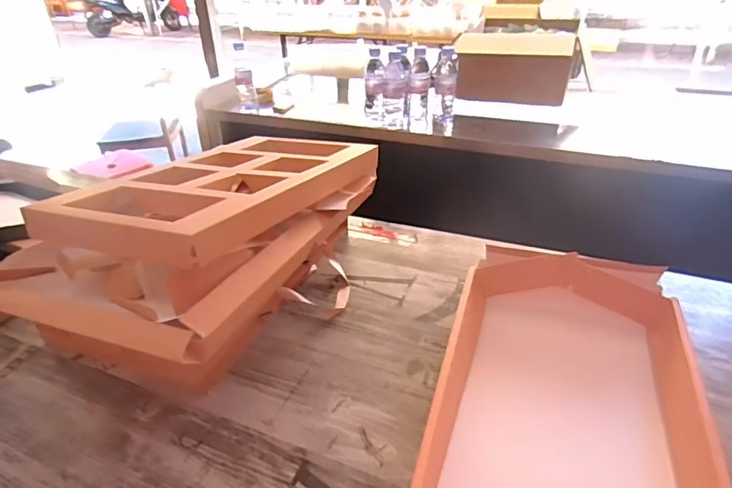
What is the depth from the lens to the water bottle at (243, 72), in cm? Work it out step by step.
Edge pixels: (235, 42), (250, 104)
Real size across the line of sight ≈ 18.8 cm
Apparent size = sqrt((250 - 235)^2 + (104 - 42)^2) = 64 px
Focal length ≈ 480 px
Distance from the camera = focal length * real size / apparent size = 480 * 18.8 / 64 = 141.0 cm
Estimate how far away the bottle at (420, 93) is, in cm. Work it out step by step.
Edge pixels: (422, 47), (417, 123)
Real size across the line of sight ≈ 21.0 cm
Apparent size = sqrt((422 - 417)^2 + (123 - 47)^2) = 76 px
Distance from the camera = focal length * real size / apparent size = 480 * 21.0 / 76 = 132.6 cm
